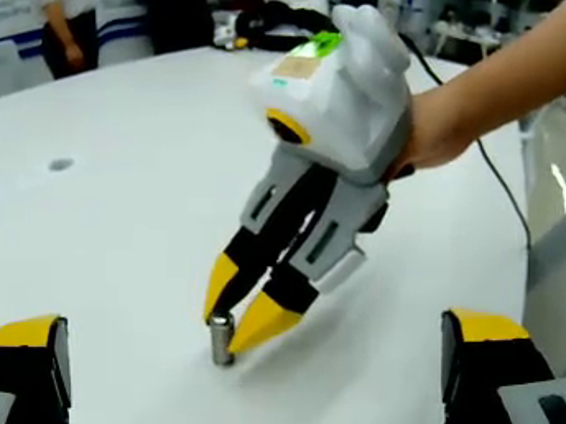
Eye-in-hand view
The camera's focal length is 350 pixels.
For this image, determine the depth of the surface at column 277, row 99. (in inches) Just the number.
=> 6.2
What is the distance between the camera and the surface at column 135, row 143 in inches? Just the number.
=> 20.3
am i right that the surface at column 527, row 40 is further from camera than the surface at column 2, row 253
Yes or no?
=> No
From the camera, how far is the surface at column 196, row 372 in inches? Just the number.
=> 9.1
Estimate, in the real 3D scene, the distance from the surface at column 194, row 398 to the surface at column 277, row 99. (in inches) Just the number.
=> 7.9
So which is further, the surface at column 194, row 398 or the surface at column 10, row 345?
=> surface at column 194, row 398
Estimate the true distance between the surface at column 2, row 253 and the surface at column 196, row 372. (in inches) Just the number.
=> 9.8
